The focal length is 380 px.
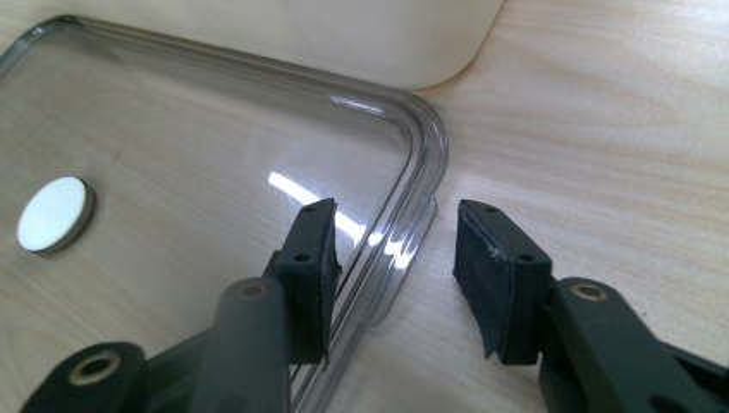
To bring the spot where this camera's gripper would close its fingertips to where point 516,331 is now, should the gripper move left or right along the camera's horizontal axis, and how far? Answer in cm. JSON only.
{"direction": "right", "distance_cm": 2.1}

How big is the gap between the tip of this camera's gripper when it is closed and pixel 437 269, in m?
0.019

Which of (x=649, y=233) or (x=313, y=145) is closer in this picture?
(x=649, y=233)

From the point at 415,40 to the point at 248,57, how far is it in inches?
3.71

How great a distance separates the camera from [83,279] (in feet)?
0.497

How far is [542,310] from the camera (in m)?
0.071

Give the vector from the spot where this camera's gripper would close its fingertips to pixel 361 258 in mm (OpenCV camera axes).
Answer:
(-9, 11, 11)

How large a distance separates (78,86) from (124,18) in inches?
1.91

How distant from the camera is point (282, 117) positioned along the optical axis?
6.25 inches

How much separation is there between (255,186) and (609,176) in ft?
0.402

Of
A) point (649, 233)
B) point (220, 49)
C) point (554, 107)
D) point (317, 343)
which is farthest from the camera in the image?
point (220, 49)

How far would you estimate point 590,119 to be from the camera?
0.403 feet

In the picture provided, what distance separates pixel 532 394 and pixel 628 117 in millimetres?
92

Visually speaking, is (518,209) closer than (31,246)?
Yes

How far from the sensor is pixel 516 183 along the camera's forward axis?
0.120m

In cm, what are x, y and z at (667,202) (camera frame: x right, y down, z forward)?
(8.7, -0.1, 10.6)

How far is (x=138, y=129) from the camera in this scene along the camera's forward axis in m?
0.182

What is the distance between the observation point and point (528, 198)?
0.117 meters

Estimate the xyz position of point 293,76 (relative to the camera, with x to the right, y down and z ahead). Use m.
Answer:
(-0.032, -0.058, 0.167)

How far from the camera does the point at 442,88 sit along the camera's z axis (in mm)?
143

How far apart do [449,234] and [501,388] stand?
4.5cm

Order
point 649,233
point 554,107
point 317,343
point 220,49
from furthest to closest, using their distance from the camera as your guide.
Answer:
1. point 220,49
2. point 554,107
3. point 649,233
4. point 317,343

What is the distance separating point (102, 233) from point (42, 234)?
25 mm

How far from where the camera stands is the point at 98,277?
0.491 ft

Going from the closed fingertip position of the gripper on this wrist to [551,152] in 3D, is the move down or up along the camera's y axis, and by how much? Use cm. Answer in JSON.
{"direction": "up", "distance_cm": 2.4}

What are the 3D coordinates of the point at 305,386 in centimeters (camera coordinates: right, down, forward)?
(-1.8, 5.4, 11.1)

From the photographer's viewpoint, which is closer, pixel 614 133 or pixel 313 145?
pixel 614 133
